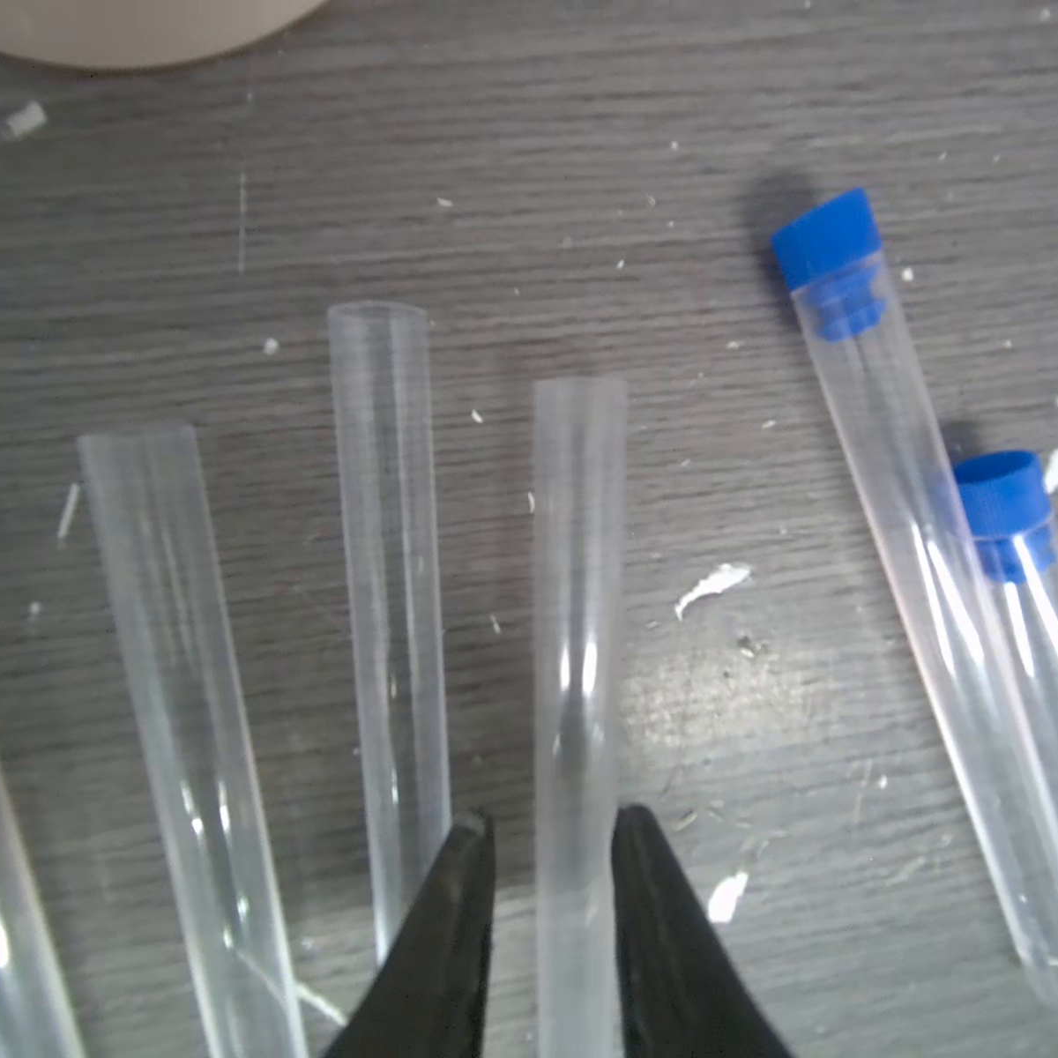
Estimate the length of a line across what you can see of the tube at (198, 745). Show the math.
Physical size ~ 1.8 cm
Opposite edges: (144, 755), (249, 736)
Apparent size = sqrt((249 - 144)**2 + (755 - 736)**2) = 107 px
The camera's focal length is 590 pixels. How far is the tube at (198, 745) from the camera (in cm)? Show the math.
Depth = focal length * physical size / apparent size = 590 * 1.8 / 107 = 9.9 cm
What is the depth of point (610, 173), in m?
0.104
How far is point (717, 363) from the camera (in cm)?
10.9
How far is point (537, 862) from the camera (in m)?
0.115
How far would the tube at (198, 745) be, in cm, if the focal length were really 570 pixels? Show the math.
Depth = focal length * physical size / apparent size = 570 * 1.8 / 107 = 9.6 cm
